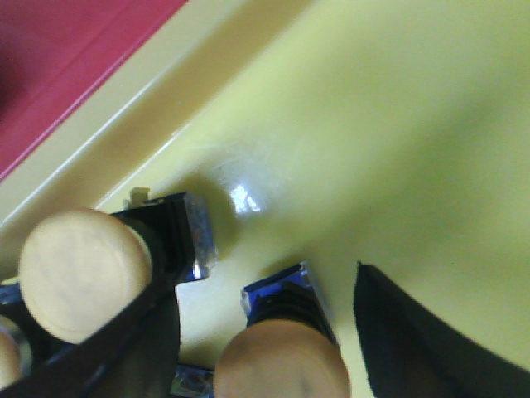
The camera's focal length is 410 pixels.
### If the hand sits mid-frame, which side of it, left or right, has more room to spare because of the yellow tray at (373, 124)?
left

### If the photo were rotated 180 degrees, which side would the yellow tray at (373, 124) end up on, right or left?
left

